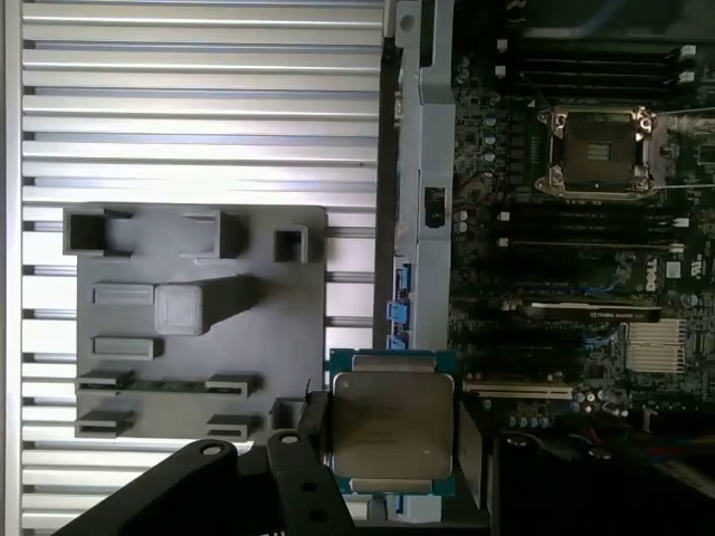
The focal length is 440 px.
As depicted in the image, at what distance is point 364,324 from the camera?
0.390m

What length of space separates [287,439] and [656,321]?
0.950 feet

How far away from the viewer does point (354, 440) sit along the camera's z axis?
0.510ft

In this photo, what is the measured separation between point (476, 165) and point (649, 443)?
26.0cm

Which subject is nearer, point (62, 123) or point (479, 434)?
point (479, 434)

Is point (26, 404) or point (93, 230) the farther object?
point (26, 404)

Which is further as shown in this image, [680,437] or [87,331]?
[87,331]

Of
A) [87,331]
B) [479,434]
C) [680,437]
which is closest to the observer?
[479,434]

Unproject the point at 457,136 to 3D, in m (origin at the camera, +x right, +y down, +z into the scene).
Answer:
(0.082, -0.113, 0.363)

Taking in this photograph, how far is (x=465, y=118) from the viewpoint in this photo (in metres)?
0.363

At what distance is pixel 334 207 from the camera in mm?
387

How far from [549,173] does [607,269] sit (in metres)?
0.094

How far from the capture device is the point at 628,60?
0.359 metres

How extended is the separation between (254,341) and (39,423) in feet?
0.702

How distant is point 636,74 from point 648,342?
221mm

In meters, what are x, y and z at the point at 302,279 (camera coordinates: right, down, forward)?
(-0.049, 0.006, 0.384)

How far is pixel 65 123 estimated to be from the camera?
1.272 feet

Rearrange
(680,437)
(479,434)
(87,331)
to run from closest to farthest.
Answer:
(479,434), (680,437), (87,331)

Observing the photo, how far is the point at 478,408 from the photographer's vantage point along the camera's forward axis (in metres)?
0.143

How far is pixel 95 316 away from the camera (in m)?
0.385

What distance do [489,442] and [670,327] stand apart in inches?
12.98

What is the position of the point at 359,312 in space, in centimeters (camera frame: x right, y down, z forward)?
(0.1, 3.4, 39.0)

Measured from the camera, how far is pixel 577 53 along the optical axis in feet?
1.178
